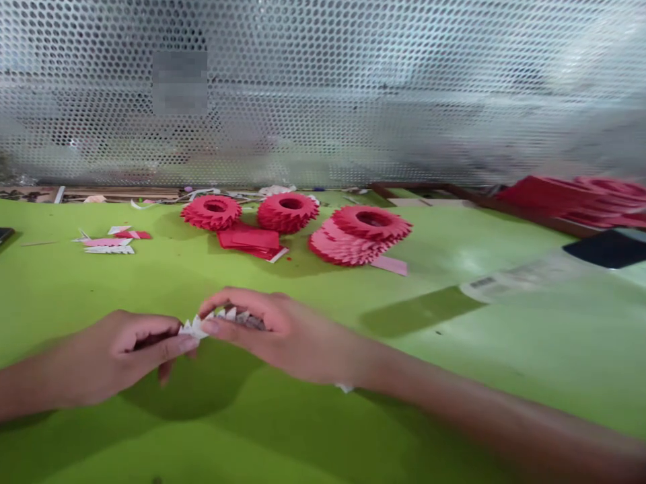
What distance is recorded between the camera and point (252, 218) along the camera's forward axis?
428 mm

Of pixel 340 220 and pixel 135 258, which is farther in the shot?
pixel 340 220

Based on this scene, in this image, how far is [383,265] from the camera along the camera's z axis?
43.8cm

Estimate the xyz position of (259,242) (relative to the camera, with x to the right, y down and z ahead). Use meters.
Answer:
(-0.089, 0.002, 0.355)

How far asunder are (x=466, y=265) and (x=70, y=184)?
793 mm

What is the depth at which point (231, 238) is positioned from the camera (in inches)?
13.37

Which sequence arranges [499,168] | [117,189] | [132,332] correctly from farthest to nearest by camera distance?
[499,168] > [117,189] > [132,332]

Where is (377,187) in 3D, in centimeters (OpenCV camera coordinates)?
(12.1, -18.4, 69.7)

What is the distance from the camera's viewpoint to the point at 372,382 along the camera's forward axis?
182mm

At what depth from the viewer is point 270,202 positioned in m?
0.392

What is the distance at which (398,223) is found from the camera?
0.393 metres

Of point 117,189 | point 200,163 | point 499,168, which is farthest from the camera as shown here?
point 499,168

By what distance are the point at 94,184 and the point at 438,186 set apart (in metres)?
0.915

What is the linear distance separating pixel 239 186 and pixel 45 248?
0.477m

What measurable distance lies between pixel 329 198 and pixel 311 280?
1.176ft

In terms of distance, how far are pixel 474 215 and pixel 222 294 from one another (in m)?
0.621

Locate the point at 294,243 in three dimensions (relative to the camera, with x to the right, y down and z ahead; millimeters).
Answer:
(-42, 4, 415)

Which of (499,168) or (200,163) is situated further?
(499,168)

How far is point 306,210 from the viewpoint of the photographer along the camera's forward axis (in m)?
0.399

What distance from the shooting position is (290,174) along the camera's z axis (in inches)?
33.69

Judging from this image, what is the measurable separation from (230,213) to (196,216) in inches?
2.37

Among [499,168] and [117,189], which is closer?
[117,189]

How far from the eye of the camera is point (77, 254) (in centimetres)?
19.5
